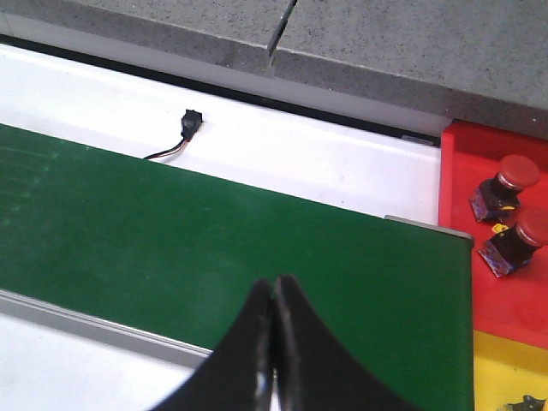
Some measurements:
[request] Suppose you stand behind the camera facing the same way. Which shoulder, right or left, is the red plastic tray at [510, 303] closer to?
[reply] right
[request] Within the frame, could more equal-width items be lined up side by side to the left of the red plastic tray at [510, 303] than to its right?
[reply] yes
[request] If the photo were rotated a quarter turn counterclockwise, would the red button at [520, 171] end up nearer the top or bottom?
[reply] top
